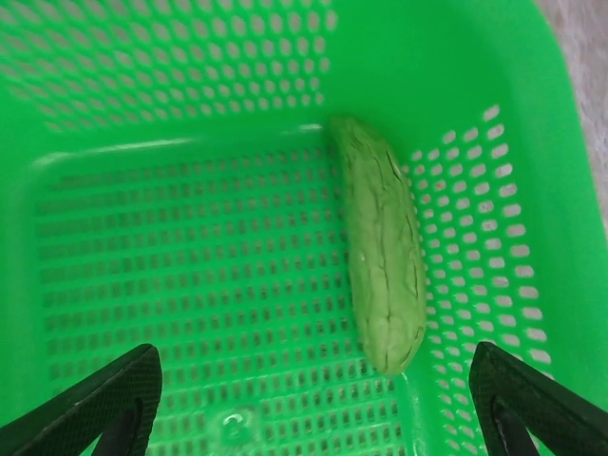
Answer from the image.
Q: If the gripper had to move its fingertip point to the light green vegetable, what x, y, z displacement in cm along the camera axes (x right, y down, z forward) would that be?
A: (3.4, -2.2, 8.0)
